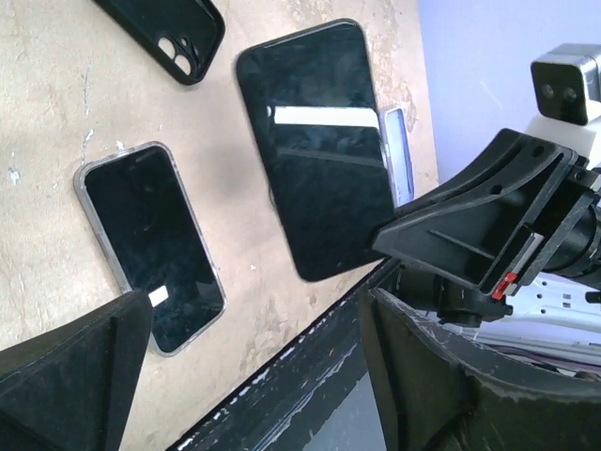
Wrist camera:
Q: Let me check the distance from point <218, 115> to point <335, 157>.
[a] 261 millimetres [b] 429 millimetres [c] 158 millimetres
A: c
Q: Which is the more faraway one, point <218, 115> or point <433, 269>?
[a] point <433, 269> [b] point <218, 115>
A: b
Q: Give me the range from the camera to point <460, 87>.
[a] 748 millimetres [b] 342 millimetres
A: a
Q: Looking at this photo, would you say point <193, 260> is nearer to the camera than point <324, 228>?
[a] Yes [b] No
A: b
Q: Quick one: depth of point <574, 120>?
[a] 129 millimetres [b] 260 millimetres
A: b
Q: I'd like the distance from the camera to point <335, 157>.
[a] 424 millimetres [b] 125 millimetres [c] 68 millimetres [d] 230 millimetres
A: d
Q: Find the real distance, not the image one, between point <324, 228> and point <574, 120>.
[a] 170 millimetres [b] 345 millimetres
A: a
